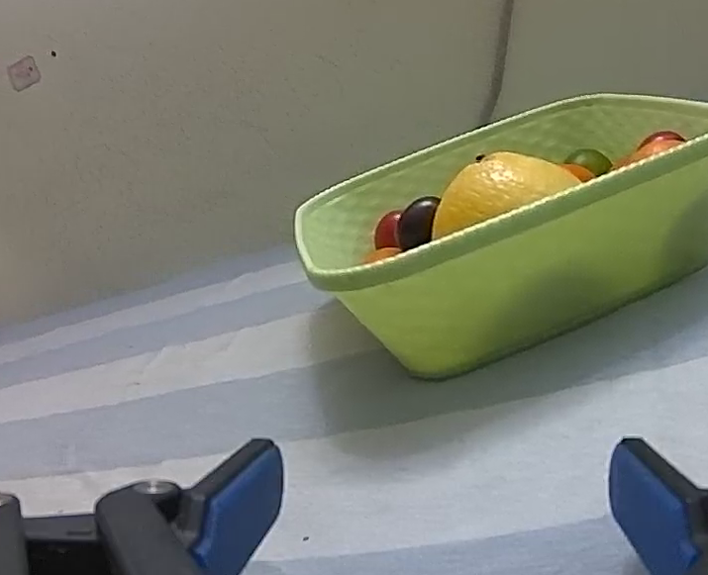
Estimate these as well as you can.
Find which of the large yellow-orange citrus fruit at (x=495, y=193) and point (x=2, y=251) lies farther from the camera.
point (x=2, y=251)
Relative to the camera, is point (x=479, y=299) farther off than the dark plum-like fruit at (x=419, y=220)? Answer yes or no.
no
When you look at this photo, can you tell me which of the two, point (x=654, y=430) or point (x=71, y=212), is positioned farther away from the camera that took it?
point (x=71, y=212)
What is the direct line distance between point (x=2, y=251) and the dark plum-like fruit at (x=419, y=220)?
0.548 meters
